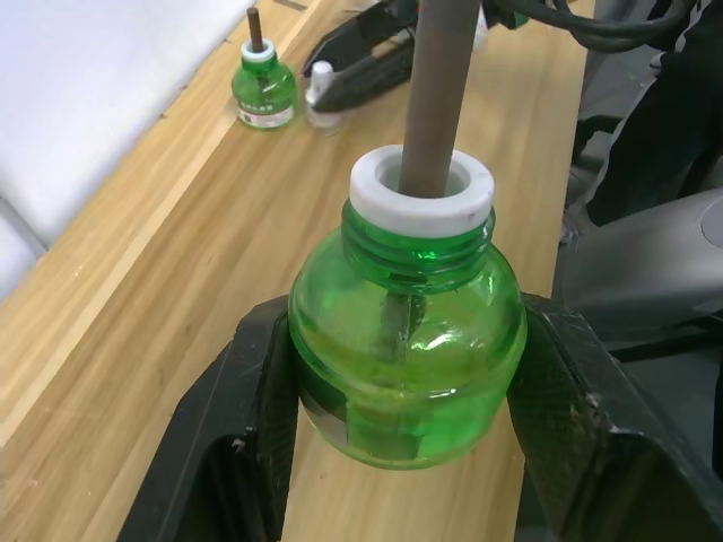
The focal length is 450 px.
Query: What depth does the camera see the spot at (519, 498) at (metres)?
Result: 0.209 m
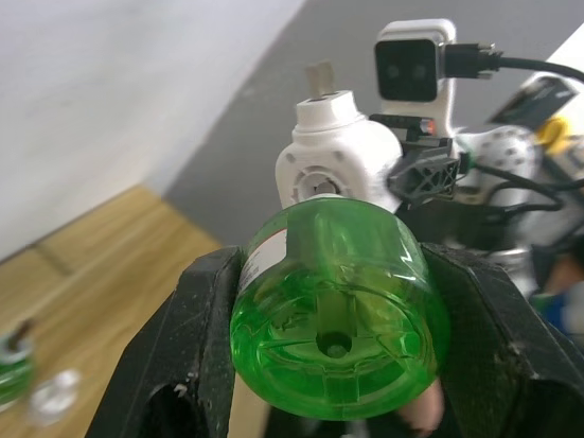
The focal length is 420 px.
Query: What depth does the camera see the spot at (332, 285) at (metres)?
Result: 0.074 m
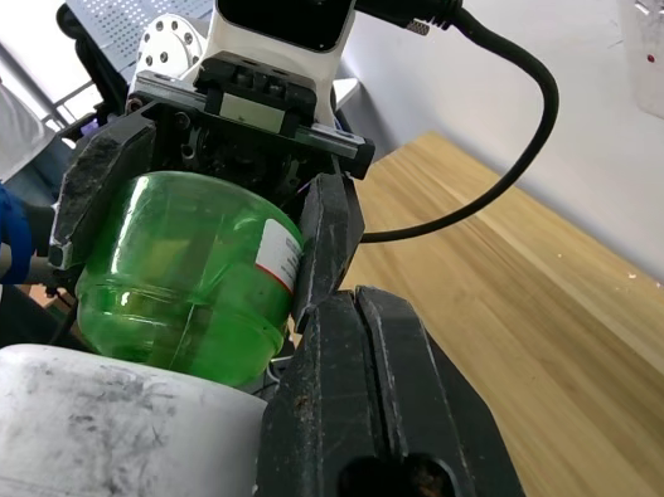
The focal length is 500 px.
Query: What depth does the camera see the spot at (223, 425) at (metres)?
Result: 0.071 m
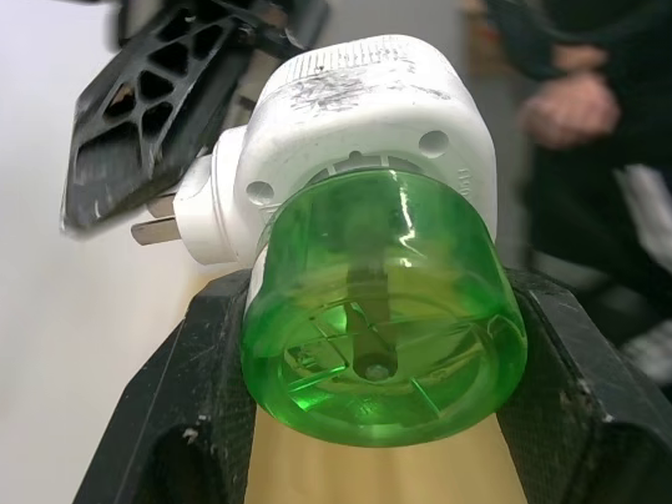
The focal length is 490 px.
Query: What depth does the camera see the spot at (147, 401) at (metres)?
Result: 0.061 m
